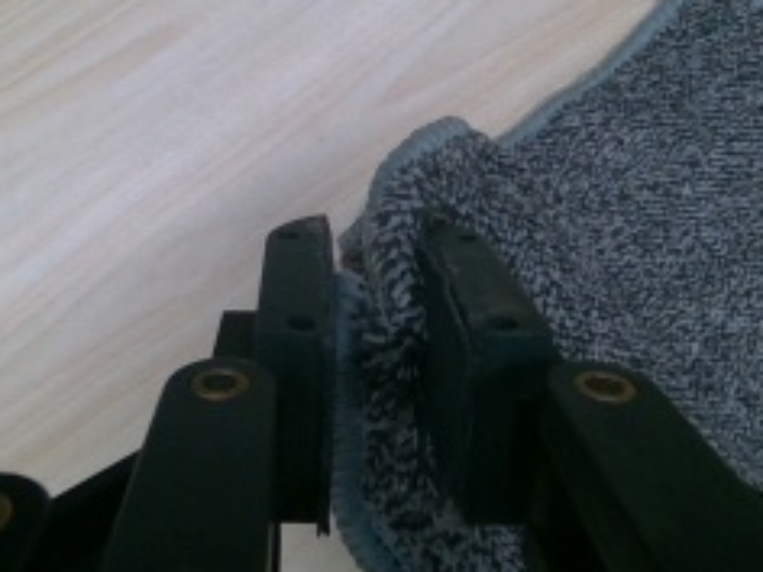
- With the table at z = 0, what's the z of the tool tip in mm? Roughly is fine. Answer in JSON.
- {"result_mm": 85}
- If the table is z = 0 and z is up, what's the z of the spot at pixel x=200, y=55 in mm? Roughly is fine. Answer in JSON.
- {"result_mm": 0}
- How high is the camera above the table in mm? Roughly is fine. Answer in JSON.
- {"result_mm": 199}
